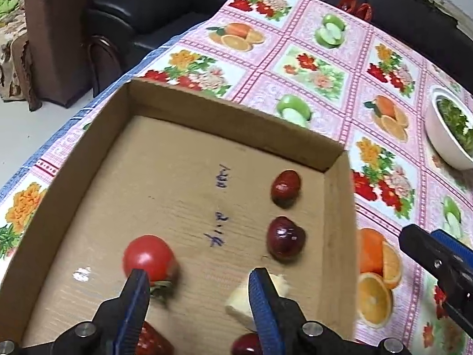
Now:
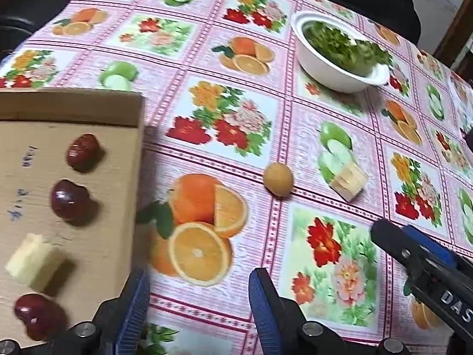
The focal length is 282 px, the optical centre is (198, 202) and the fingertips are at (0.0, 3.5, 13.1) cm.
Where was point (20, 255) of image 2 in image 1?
[247, 291]
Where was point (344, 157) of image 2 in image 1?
[456, 229]
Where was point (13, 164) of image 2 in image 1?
[203, 180]
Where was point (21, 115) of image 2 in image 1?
[201, 125]
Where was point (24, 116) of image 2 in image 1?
[204, 127]
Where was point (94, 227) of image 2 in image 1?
[300, 268]
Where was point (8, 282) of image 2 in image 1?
[209, 316]
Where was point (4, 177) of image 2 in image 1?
[194, 193]
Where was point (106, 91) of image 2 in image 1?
[306, 130]
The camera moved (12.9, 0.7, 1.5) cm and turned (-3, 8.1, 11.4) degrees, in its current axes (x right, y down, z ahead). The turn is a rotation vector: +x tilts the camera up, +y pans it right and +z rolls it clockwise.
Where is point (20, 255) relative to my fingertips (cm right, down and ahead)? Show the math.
Match in image 1: (247, 291)
Lens distortion: too large to triangulate
Estimated depth ≈ 14.6 cm
Right of the camera ≈ -10.9 cm
Down from the camera ≈ 3.2 cm
Offset = (right, down, depth) - fingertips = (-10.9, 3.2, 14.6) - (0.0, 3.5, 13.1) = (-10.9, -0.3, 1.5) cm
Would closing now pinch that exact spot? no
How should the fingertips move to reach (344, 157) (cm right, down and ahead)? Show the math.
Match in image 1: (456, 229)
Lens distortion: too large to triangulate
Estimated depth ≈ 26.5 cm
Right of the camera ≈ 15.3 cm
Down from the camera ≈ -4.8 cm
Offset = (right, down, depth) - fingertips = (15.3, -4.8, 26.5) - (0.0, 3.5, 13.1) = (15.3, -8.3, 13.4) cm
Would closing now pinch that exact spot? no
